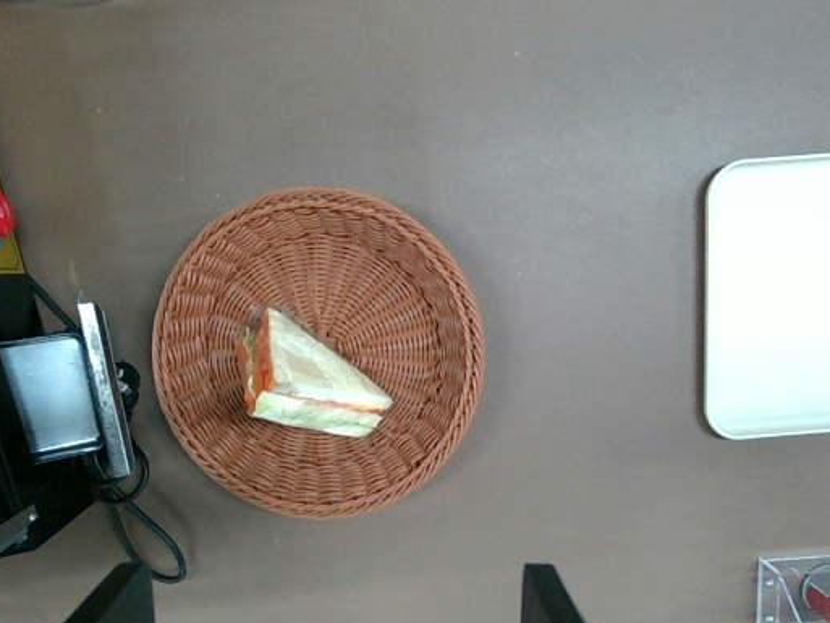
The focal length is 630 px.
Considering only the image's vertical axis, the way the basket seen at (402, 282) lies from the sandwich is up.
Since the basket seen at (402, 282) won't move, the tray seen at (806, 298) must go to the left in the image to meet it.
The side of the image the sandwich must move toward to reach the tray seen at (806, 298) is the right.
